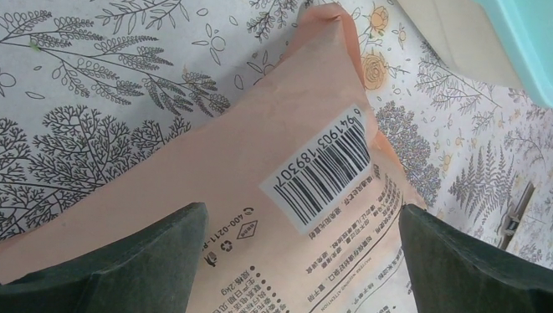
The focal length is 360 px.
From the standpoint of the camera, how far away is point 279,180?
17.2 cm

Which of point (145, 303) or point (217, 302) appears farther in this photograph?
point (217, 302)

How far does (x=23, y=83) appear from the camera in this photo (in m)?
0.163

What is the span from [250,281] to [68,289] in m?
0.100

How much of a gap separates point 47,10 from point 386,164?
7.17 inches

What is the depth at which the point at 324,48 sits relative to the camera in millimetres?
210

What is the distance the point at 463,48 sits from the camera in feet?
0.834

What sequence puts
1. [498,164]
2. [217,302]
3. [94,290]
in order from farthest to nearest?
[498,164] → [217,302] → [94,290]

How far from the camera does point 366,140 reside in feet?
0.646

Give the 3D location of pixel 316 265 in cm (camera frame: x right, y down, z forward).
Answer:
(2.0, 5.3, 17.1)

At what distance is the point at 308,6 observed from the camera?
0.759 ft

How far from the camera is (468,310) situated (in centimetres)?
8.2

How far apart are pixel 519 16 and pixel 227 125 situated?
17.8cm

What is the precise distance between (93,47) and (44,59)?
0.066 ft

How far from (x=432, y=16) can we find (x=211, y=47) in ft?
0.513

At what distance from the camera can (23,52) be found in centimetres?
16.1

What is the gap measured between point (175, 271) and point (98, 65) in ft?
0.364

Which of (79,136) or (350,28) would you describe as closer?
(79,136)

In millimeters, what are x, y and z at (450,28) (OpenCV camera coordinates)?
(122, -90, 243)

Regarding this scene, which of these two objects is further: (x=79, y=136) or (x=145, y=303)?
(x=79, y=136)

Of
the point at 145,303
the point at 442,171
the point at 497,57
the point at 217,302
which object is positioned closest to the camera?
the point at 145,303

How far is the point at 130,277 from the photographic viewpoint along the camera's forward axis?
0.089 m

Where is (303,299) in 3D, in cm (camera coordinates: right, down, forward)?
(1.3, 6.8, 17.0)
